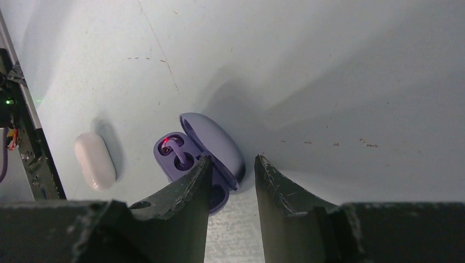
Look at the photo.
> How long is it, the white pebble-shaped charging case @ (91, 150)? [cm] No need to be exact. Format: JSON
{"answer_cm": 6}
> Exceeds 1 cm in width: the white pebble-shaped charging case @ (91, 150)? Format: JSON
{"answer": true}
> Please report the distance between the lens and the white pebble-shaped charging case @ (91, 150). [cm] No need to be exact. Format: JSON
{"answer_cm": 25}
